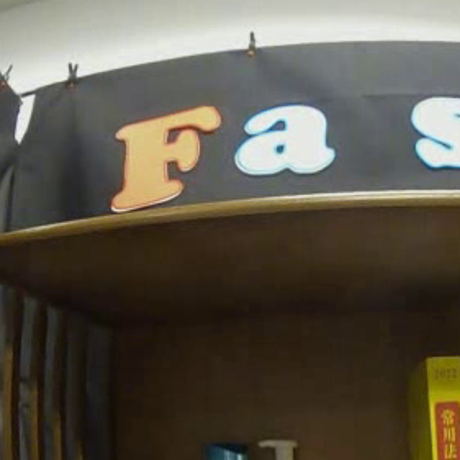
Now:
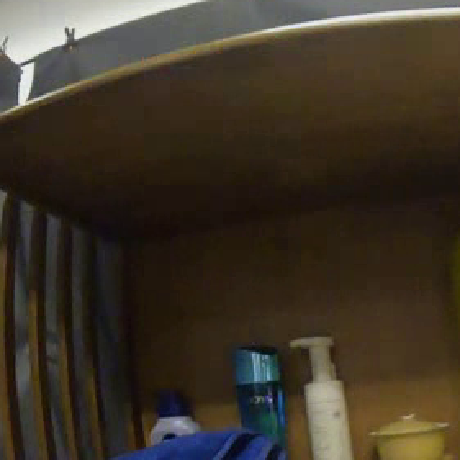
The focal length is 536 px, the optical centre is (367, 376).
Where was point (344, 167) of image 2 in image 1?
[321, 291]
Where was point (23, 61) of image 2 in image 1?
[24, 92]
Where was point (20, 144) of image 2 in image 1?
[28, 256]
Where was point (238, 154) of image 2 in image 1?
[228, 278]
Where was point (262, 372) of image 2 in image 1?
out of view
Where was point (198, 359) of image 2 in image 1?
[174, 440]
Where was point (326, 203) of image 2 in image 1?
[301, 312]
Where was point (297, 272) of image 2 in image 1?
[269, 373]
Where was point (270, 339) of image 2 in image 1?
[242, 435]
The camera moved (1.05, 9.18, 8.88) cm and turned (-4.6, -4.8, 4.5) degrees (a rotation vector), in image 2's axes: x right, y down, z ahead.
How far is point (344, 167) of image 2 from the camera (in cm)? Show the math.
Same point in image 1: (321, 291)
Lens distortion: too large to triangulate
Estimated depth ≈ 53.3 cm
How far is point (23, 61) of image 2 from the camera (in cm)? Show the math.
Same point in image 1: (24, 92)
Lens distortion: too large to triangulate
Estimated depth ≈ 116.5 cm
